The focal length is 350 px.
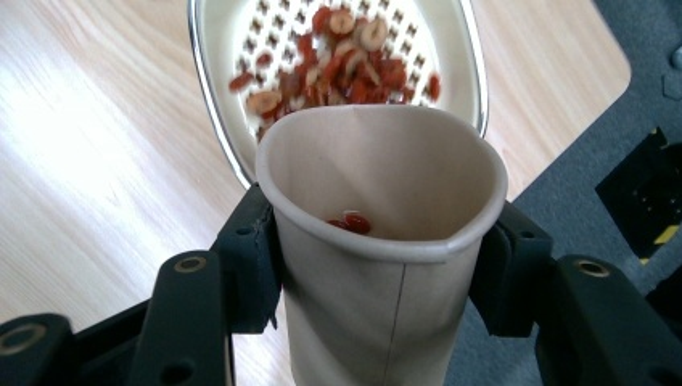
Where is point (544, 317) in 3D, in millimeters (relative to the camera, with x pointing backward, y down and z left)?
(-74, 27, -44)

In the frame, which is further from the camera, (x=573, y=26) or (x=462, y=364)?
(x=462, y=364)

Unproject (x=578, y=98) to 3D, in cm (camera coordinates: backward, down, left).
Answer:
(-35.8, -9.7, -24.6)

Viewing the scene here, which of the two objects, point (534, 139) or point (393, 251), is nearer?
point (393, 251)

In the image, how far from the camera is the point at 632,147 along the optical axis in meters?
1.169

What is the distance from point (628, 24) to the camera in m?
1.146

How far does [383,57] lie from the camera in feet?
0.637

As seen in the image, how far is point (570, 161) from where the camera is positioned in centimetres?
111.8

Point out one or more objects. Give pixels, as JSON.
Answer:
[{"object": "paper cup", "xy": [385, 242]}]

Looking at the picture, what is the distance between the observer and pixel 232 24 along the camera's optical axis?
0.595 feet

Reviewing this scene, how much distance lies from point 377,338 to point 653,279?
1.591 meters

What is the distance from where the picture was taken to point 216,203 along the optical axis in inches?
11.18

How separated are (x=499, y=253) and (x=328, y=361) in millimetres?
48

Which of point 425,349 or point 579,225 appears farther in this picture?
point 579,225

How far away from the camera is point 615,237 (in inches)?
45.94

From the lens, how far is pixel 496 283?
0.079 m

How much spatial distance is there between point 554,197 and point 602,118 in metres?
0.319

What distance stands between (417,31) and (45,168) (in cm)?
28.0
